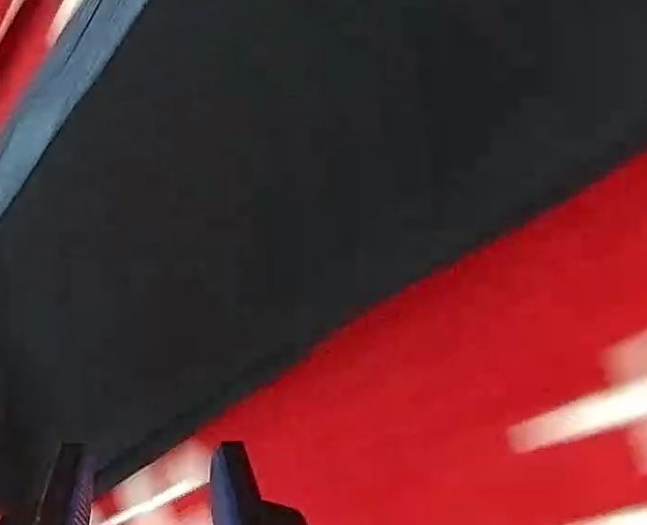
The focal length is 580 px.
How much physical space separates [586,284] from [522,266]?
0.71 inches

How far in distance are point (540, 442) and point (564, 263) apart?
0.150 feet

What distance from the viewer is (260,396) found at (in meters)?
0.195

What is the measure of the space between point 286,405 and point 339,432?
0.072ft

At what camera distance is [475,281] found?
0.492 ft

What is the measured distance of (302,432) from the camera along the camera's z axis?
18.4 centimetres

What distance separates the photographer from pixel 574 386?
0.442 ft

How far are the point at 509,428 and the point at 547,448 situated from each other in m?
0.012

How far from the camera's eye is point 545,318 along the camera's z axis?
0.456 feet

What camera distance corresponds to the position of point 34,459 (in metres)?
0.243

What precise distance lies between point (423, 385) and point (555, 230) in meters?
0.057

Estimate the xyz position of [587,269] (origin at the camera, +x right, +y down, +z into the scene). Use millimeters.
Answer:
(66, 0, 131)

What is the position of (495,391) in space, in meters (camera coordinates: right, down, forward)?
(0.048, 0.033, 0.148)

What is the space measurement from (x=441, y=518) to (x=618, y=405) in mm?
63

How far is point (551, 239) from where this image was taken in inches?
5.36

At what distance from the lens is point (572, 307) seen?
134mm

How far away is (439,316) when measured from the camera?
0.157 metres

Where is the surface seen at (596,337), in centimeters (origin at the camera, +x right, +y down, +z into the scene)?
(6.9, 1.6, 13.1)
